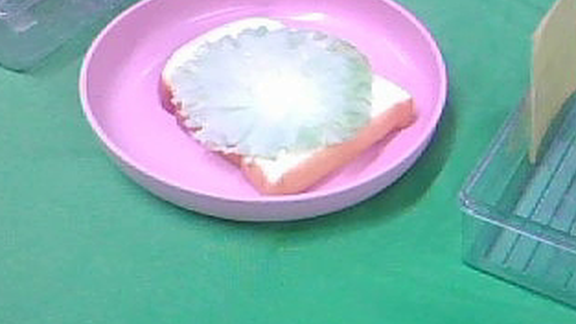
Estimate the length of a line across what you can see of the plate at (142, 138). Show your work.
True size ≈ 20.1 cm
Edge pixels: (81, 95), (444, 95)
Size in the image = 444 − 81 = 363 px
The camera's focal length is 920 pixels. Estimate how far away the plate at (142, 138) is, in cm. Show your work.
Depth = focal length × true size / size in the image = 920 × 20.1 / 363 = 50.9 cm
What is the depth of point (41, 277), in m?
0.46
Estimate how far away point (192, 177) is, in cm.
49.4
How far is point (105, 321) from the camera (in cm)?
44.0
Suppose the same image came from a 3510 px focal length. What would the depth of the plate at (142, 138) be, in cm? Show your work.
Depth = focal length × true size / size in the image = 3510 × 20.1 / 363 = 194.4 cm
